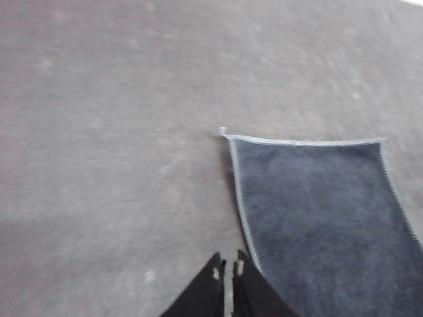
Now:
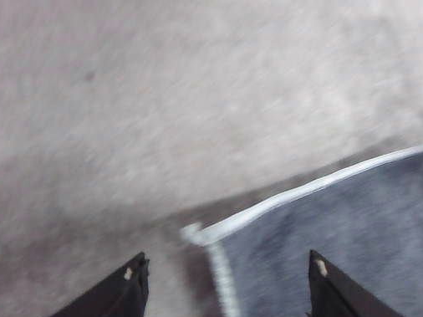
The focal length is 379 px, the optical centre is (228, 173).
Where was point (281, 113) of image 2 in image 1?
[277, 113]
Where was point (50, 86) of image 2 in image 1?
[180, 85]
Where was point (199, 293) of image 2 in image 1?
[225, 162]
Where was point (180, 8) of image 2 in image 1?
[233, 68]
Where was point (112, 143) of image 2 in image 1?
[198, 106]
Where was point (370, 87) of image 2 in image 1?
[341, 114]
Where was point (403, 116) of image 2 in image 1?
[365, 133]
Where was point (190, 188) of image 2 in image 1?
[227, 128]
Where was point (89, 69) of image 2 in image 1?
[194, 82]
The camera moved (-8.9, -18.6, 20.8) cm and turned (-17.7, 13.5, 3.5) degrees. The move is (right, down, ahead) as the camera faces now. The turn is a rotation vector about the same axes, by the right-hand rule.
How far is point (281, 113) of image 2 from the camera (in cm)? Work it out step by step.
In image 1: (277, 113)
Lens distortion: small
Without the rotation = (277, 113) rotated by (17.7, -13.5, -3.5) degrees = (179, -18)
Shift in y = -18 - 113 = -131 px
Pixels from centre = -18 - 173 = -191 px
Depth = (focal length * move down - pixels from centre * move ahead) / shift = (379 * (-18.6) - (-191) * 20.8) / (-131) = (-7049.4 - (-3972.8)) / (-131) = -3076.6 / (-131) = 23.5 cm
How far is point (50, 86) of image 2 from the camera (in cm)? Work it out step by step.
In image 1: (180, 85)
Lens distortion: small
Without the rotation = (180, 85) rotated by (17.7, -13.5, -3.5) degrees = (59, -58)
Shift in y = -58 - 86 = -144 px
Pixels from centre = -58 - 173 = -231 px
Depth = (focal length * move down - pixels from centre * move ahead) / shift = (379 * (-18.6) - (-231) * 20.8) / (-144) = (-7049.4 - (-4804.8)) / (-144) = -2244.6 / (-144) = 15.6 cm
